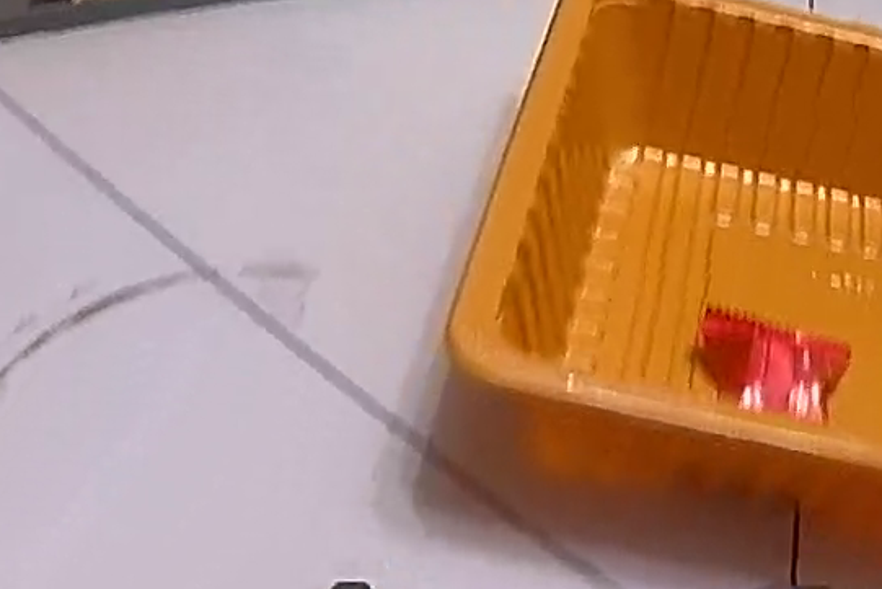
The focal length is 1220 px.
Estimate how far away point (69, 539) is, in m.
0.338
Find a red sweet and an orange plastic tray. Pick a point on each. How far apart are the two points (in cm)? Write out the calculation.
Red sweet: at (776, 366), depth: about 38.5 cm
Orange plastic tray: at (731, 152), depth: about 48.6 cm
Gap across the image: about 8.1 cm
Depth gap = 48.6 - 38.5 = 10.1 cm
Distance = sqrt(gap across the image^2 + depth gap^2) = sqrt(8.1^2 + 10.1^2) = 12.9 cm
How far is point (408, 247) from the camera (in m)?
0.439
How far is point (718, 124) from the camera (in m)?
0.479
